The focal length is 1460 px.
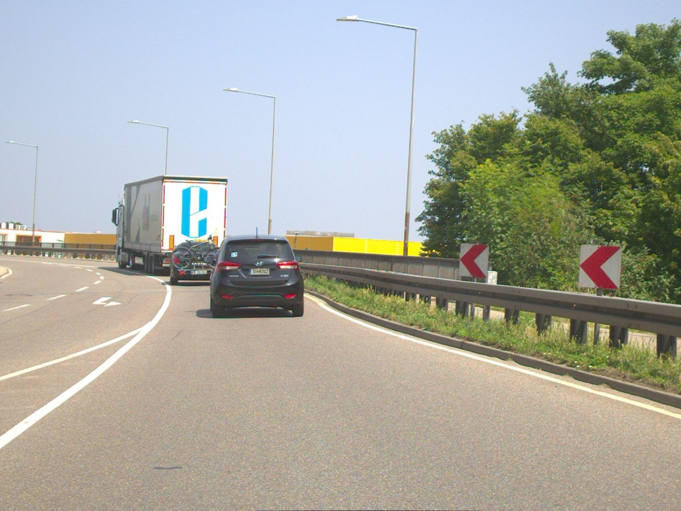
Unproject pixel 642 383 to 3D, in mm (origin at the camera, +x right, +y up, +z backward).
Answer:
(2941, -1241, -14197)

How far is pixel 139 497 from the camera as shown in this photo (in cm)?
860

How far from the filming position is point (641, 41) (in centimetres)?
4749

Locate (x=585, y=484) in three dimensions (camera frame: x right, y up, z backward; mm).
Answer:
(1520, -1408, -9025)

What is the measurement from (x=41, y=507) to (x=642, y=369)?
8.21 metres

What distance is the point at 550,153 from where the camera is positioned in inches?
1691

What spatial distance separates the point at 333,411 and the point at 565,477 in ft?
12.0

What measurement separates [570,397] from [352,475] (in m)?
5.32

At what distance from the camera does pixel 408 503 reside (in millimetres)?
8425

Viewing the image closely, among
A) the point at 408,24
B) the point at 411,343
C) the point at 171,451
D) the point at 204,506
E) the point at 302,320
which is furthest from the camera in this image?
the point at 408,24

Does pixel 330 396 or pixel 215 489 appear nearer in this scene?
pixel 215 489

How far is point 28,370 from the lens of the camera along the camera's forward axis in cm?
1658

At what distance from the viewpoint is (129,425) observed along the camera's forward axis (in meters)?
11.9

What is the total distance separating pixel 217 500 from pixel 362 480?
3.53ft

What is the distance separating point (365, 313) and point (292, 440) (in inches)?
685

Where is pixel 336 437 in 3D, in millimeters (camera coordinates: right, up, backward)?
(-33, -1382, -11151)

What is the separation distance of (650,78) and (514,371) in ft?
106

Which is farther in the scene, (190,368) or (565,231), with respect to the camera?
(565,231)

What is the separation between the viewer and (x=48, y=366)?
17.3 meters

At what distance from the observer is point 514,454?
34.0ft

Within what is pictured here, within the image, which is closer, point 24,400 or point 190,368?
point 24,400

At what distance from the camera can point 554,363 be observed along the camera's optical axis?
16.7 meters

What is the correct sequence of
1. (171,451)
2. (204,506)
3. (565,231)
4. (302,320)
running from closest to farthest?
(204,506), (171,451), (302,320), (565,231)
